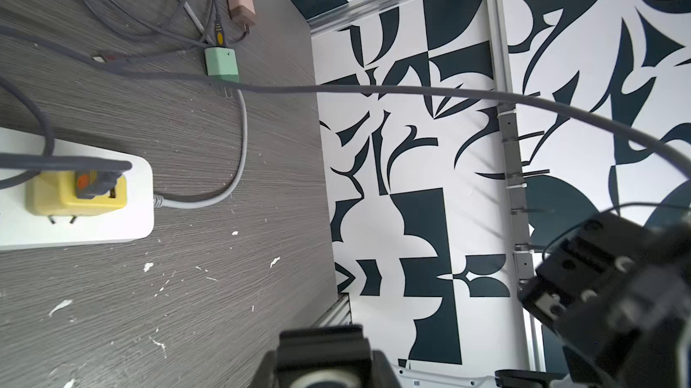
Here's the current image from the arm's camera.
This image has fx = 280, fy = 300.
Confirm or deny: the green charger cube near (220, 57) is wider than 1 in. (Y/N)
Y.
